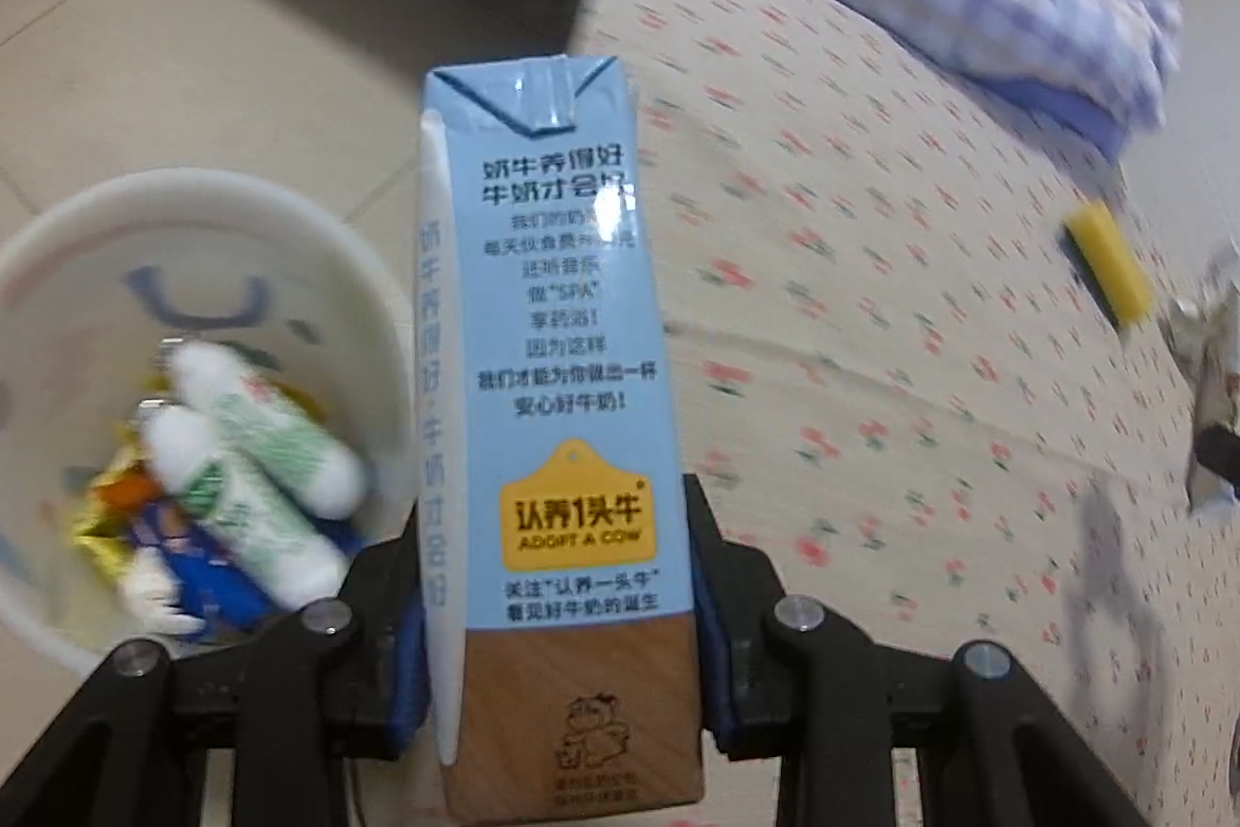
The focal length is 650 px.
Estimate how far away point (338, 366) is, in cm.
28.7
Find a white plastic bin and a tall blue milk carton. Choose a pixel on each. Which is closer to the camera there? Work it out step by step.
White plastic bin: pixel (5, 300), depth ≈ 17.4 cm
Tall blue milk carton: pixel (555, 427), depth ≈ 8.8 cm
Compare the depths: 8.8 < 17.4
Closer: tall blue milk carton
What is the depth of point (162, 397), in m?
0.245
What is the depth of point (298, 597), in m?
0.247
